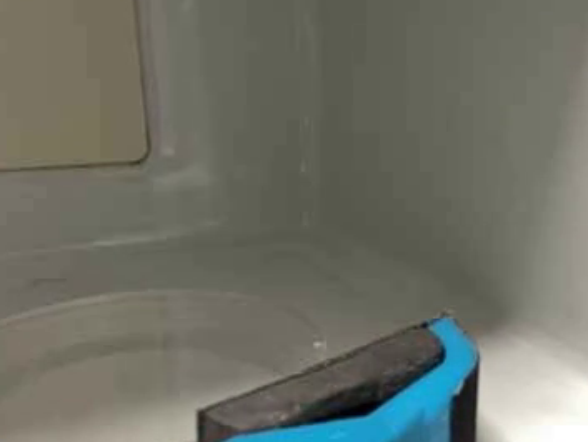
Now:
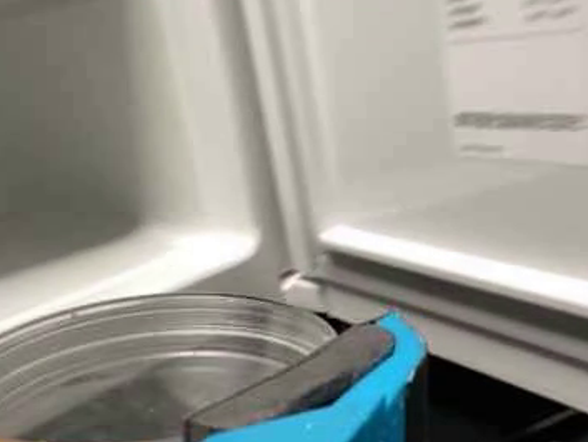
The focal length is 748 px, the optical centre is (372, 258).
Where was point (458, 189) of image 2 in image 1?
out of view
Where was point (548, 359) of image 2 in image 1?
out of view
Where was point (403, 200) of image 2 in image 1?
out of view
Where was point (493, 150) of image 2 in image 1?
out of view
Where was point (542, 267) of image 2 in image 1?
out of view
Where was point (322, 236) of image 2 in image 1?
out of view
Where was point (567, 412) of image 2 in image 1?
out of view
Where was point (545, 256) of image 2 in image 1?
out of view
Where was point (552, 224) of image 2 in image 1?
out of view
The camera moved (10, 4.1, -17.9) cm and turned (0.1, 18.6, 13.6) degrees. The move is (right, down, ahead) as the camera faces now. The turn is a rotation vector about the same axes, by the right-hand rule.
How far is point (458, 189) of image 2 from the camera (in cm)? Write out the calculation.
Match in image 1: out of view, so can't triangulate
Estimated depth ≈ 27.5 cm
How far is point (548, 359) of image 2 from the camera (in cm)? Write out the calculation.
Match in image 1: out of view, so can't triangulate
Estimated depth ≈ 26.2 cm
